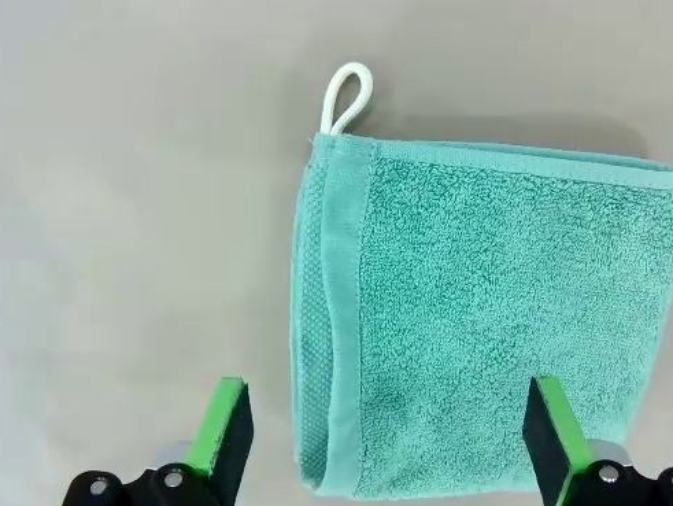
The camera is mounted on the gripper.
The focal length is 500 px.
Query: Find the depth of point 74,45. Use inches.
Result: Approximately 8.3 in.
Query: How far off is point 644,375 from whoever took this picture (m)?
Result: Approximately 0.200 m.
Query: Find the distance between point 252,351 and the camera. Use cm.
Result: Approximately 26.0 cm.
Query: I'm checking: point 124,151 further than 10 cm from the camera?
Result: Yes.
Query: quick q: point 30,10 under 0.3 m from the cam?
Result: Yes.
